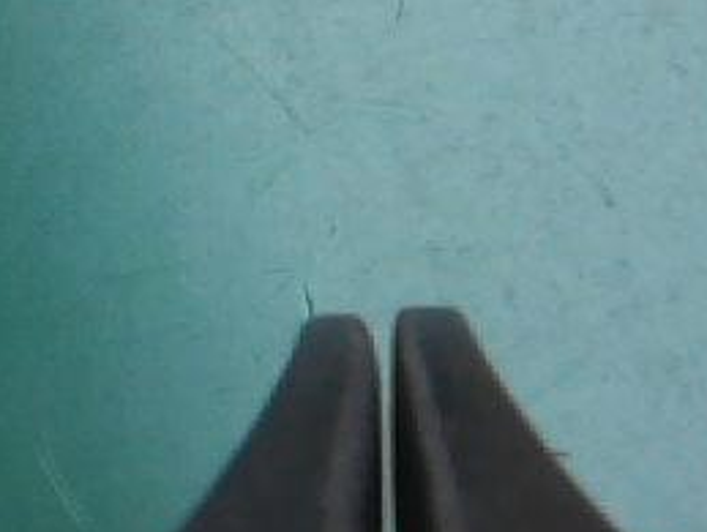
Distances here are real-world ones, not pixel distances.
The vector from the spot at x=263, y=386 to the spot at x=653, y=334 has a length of 7.7 cm.
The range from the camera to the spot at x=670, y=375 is 26.7 cm.
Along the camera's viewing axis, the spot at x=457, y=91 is 28.8 cm out.
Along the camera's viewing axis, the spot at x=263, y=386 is 27.1 cm out.
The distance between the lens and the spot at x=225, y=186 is 28.2 cm.
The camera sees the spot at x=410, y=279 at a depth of 27.9 cm.
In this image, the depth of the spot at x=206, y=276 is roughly 27.8 cm.
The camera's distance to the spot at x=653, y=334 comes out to 27.0 cm.
